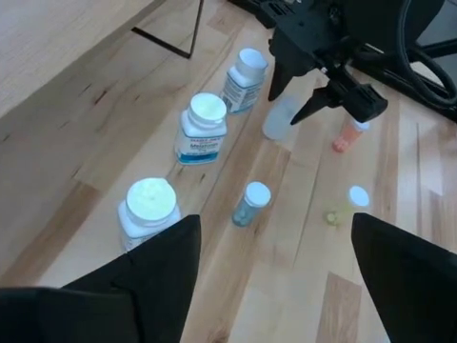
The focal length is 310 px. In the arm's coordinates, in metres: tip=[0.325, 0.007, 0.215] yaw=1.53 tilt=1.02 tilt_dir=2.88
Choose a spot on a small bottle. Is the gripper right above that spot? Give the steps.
Small bottle: pixel (255, 200)
Going straight down, the gripper lands at: (176, 331)
Offset right in the image ≈ 0.052 m
Offset up in the image ≈ 0.113 m
Image right, in the arm's axes = (cos(yaw), sin(yaw)) = (cos(1.53), sin(1.53)) = (0.041, 0.999)
Image up, in the arm's axes = (-sin(yaw), cos(yaw)) = (-0.999, 0.041)
Move = offset right * image right + offset up * image up = 0.052 * (0.041, 0.999) + 0.113 * (-0.999, 0.041) = (-0.111, 0.057) m
Goal = tip + move = (0.325, 0.007) + (-0.111, 0.057) = (0.214, 0.064) m
Distance to move = sqrt((-0.111)^2 + 0.057^2) = 0.125 m
Lined up (within 0.02 m)? 0.125 >= 0.02, so no
